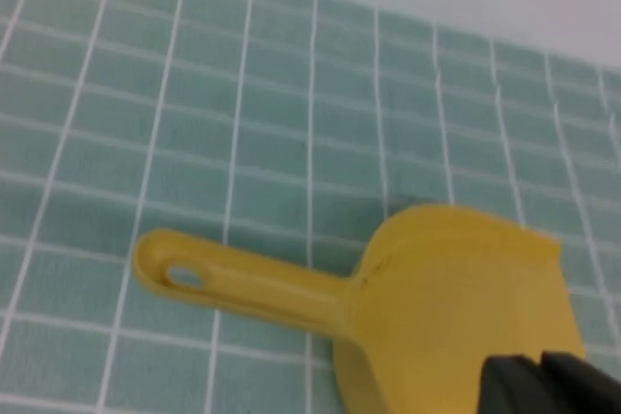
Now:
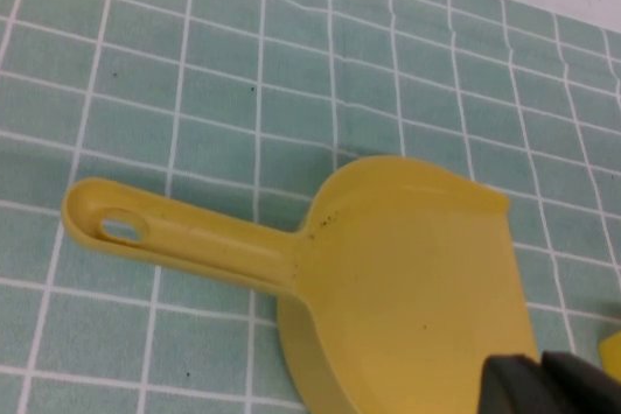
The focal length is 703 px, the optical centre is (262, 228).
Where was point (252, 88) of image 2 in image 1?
[303, 143]
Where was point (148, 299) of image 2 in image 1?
[209, 340]
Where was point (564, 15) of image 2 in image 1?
[606, 67]
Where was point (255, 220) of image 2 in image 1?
[309, 266]
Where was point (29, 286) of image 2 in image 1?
[98, 329]
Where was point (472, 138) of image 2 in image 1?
[521, 186]
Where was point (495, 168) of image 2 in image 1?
[545, 215]
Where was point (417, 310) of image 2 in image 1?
[473, 354]
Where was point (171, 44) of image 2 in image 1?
[226, 104]
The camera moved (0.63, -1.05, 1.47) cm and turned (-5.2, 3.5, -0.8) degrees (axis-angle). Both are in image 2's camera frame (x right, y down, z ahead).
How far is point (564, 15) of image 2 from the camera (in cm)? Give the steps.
In image 1: (606, 67)
Lens distortion: small
Corrected for the turn = (606, 67) rotated by (5.2, -3.5, 0.8) degrees = (565, 8)
Disparity in y = 8 − 15 = -7 px, too small to triangulate
Estimated depth ≈ 62.5 cm
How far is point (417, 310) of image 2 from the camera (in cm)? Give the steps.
In image 1: (473, 354)
Lens distortion: small
Corrected for the turn = (473, 354) rotated by (5.2, -3.5, 0.8) degrees = (423, 290)
Disparity in y = 290 − 310 = -20 px
Pixels from centre = 290 − 228 = 62 px
Depth = (focal length × move down − pixels from centre × move ahead) ÷ disparity = (703 × (-1.05) − 62 × 1.47) ÷ (-20) = (-738.15 − 91.14) ÷ (-20) = -829.29 ÷ (-20) = 41.5 cm
